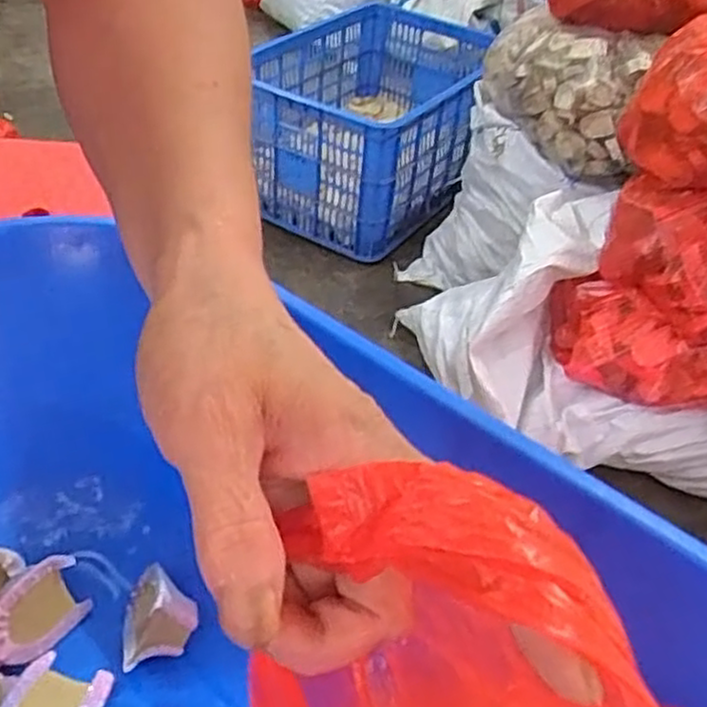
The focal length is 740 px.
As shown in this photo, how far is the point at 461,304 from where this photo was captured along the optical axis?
1265 mm

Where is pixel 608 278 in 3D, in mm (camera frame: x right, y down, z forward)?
(356, -105, 1040)

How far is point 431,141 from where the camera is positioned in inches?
58.54

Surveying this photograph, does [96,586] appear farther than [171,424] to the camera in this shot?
Yes

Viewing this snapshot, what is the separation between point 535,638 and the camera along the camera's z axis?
156 mm

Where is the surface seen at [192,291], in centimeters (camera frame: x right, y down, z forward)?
(-4.5, -1.7, 20.5)

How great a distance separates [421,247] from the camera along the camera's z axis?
4.885ft

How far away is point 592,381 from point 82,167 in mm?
748

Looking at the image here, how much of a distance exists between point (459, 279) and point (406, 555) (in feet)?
4.094

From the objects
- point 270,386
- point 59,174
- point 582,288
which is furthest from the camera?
point 582,288

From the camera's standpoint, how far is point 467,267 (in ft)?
4.517

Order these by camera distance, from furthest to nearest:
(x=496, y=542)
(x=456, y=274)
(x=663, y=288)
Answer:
(x=456, y=274)
(x=663, y=288)
(x=496, y=542)

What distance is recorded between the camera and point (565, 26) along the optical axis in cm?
119.2

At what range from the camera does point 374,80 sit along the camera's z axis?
1917 mm

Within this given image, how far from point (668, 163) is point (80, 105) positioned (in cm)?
85.9

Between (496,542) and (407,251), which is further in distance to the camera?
(407,251)

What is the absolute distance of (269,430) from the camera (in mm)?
188

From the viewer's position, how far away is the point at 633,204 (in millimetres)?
1001

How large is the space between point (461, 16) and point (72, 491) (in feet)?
6.530

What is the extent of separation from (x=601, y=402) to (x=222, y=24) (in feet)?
3.033

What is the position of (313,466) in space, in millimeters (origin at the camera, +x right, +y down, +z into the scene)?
(-10, 28, 185)

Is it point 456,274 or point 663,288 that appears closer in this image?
point 663,288

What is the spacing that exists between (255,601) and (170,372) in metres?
0.058
